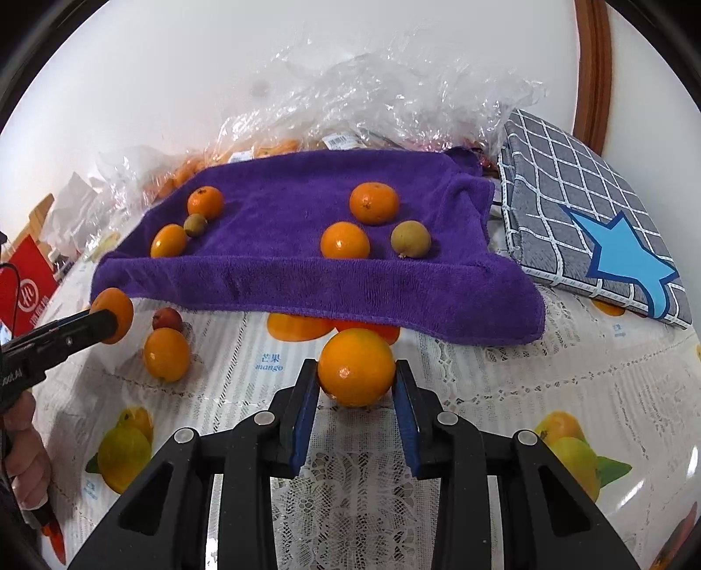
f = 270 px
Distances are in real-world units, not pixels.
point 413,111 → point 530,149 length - 16.2 centimetres
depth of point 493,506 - 8.2 centimetres
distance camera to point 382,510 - 8.9 centimetres
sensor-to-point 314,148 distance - 32.4 centimetres
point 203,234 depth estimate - 24.1 centimetres
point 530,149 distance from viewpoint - 24.0 centimetres
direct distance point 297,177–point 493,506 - 35.0 centimetres
